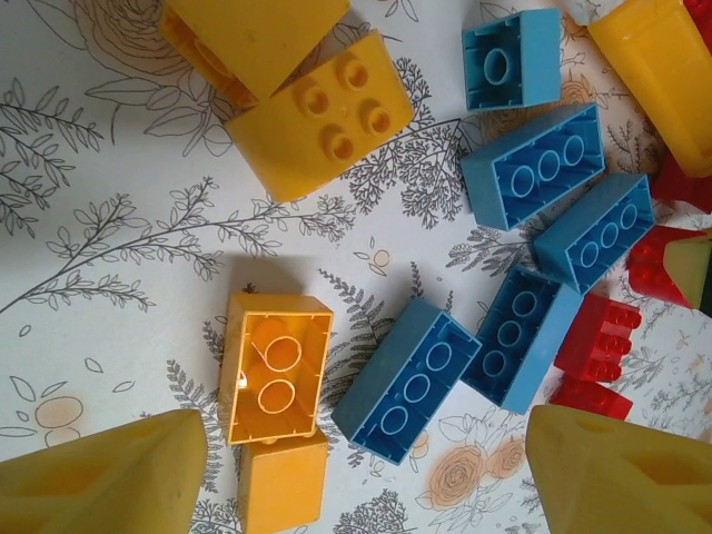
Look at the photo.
- If y grows downward from the top of the photo, does the yellow brick located at <280, 490> have a bigger y than the orange-yellow lego located at <342, 110>? Return JSON.
- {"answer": "yes"}
- Suppose the blue brick located at <426, 350> and the yellow brick located at <280, 490> swapped spots. In the image, which side of the yellow brick located at <280, 490> would the blue brick located at <426, 350> then be on: left or right? Return JSON.
- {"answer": "left"}
- If a waterline drawn on the image rose steadily from its bottom edge, which of the blue brick located at <426, 350> or the orange-yellow lego located at <342, 110> would it reach first? Return JSON.
- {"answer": "the blue brick"}
- If I want to set a napkin beside the yellow brick located at <280, 490> on the side facing the blue brick located at <426, 350>, which side of the yellow brick located at <280, 490> is that in the image, right or left? Return JSON.
- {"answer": "right"}
